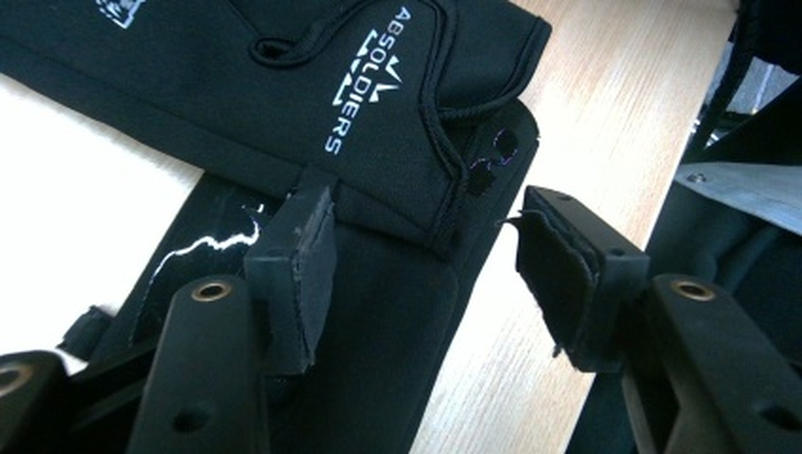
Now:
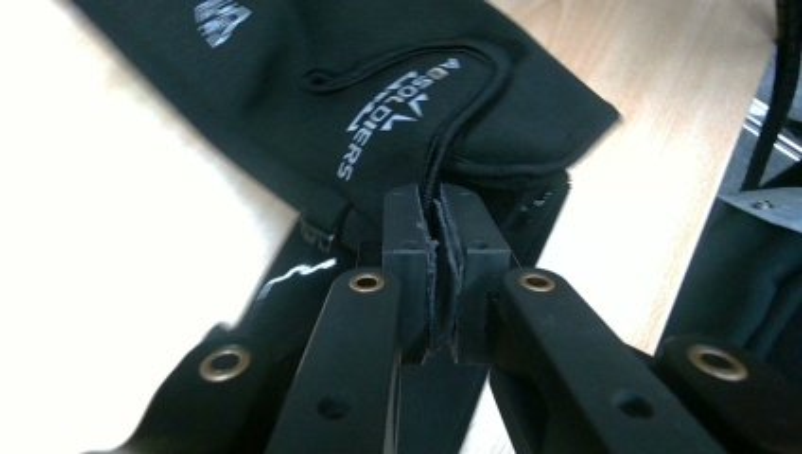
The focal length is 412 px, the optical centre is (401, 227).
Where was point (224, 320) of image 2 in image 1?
[105, 299]
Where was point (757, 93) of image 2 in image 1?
[717, 66]
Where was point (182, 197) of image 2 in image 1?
[40, 132]
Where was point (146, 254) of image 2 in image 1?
out of view
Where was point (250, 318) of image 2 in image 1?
[139, 299]
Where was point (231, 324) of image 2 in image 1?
[116, 305]
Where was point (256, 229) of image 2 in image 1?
[152, 180]
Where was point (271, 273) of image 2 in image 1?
[172, 244]
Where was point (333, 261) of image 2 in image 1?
[257, 225]
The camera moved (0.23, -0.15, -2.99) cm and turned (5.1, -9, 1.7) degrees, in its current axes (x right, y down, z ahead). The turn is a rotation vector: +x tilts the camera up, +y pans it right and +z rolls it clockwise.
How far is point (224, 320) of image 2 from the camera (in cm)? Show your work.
Match in image 1: (105, 299)
Lens distortion: small
Without the rotation = (105, 299) rotated by (-5.1, 9, -1.7) degrees = (192, 336)
Parallax in x = 192 - 224 = -32 px
Pixels from centre = 192 - 401 = -209 px
Depth = (focal length * move right - pixels from centre * move ahead) / parallax = (412 * 0.23 - (-209) * (-2.99)) / (-32) = (94.76 - 624.91) / (-32) = -530.15 / (-32) = 16.6 cm
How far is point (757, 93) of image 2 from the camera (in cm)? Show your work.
Match in image 1: (717, 66)
Lens distortion: small
Without the rotation = (717, 66) rotated by (-5.1, 9, -1.7) degrees = (816, 76)
Parallax in x = 816 - 757 = 59 px
Pixels from centre = 816 - 401 = 415 px
Depth = (focal length * move right - pixels from centre * move ahead) / parallax = (412 * 0.23 - 415 * (-2.99)) / 59 = (94.76 - (-1240.85)) / 59 = 1335.61 / 59 = 22.6 cm
